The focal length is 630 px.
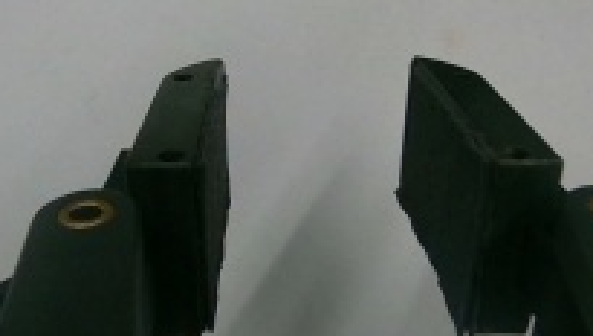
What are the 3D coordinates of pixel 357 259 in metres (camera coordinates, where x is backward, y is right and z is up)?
(-0.133, 0.013, -0.019)

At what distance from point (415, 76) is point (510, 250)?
1.32 inches

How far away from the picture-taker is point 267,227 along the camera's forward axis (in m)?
0.135

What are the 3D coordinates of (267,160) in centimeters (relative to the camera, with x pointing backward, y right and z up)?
(-14.3, -0.7, 0.2)

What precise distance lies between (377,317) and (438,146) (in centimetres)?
4.9

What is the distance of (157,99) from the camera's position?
0.308 ft

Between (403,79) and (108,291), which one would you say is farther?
(403,79)

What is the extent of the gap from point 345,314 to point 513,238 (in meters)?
0.054

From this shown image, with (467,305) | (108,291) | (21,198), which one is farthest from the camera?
(21,198)

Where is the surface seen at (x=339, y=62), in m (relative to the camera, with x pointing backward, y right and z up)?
(-0.156, 0.011, 0.026)

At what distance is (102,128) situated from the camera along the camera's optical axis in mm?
144

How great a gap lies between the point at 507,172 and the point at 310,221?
6.5 centimetres

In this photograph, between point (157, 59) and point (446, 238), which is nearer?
point (446, 238)

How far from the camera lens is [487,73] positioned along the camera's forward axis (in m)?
0.157

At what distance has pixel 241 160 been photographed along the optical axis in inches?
5.60

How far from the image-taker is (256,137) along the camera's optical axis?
145 millimetres

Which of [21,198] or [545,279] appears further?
[21,198]

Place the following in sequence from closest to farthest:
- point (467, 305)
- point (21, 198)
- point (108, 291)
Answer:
point (108, 291) < point (467, 305) < point (21, 198)

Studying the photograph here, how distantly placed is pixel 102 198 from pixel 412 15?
0.362ft

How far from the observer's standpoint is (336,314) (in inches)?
5.03

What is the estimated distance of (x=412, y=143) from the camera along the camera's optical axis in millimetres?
104

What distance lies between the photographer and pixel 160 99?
9.4 cm
